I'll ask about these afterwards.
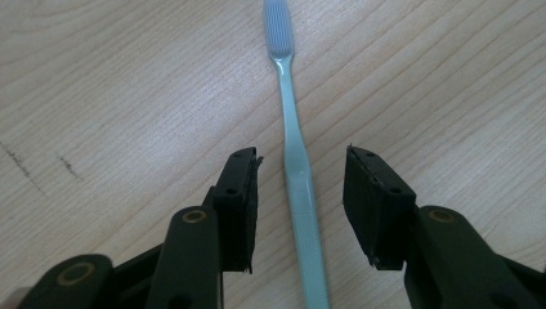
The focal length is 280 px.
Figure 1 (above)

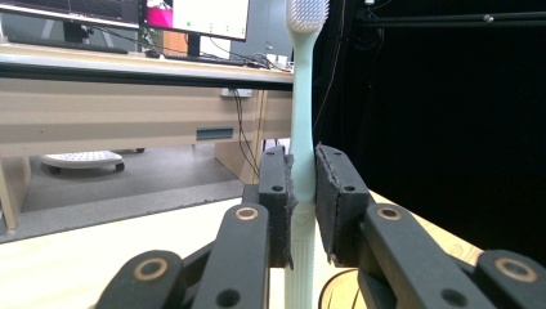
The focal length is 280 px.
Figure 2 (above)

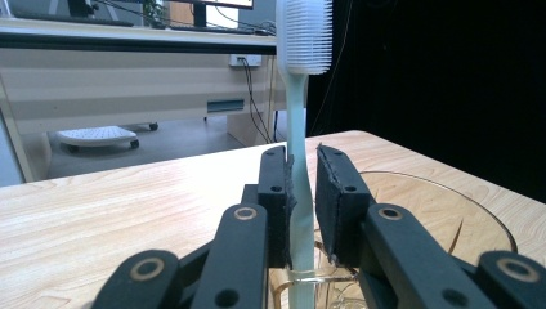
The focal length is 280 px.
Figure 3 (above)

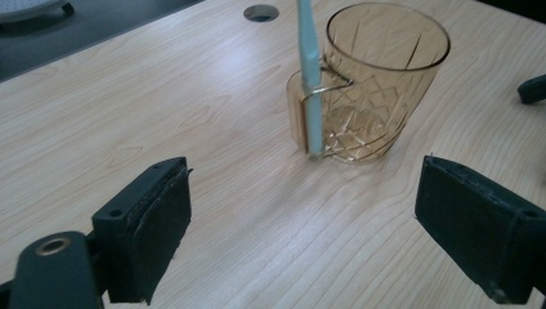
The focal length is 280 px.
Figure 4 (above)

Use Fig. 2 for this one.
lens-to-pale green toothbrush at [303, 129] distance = 125 mm
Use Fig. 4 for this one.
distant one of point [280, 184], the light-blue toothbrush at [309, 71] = point [280, 184]
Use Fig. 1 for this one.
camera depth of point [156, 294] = 49 mm
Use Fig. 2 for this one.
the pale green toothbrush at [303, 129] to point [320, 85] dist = 1367 mm
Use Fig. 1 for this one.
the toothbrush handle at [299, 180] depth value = 139 mm
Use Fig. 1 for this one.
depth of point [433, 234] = 63 mm
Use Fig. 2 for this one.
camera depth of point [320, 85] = 1429 mm
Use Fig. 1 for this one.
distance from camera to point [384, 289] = 151 mm
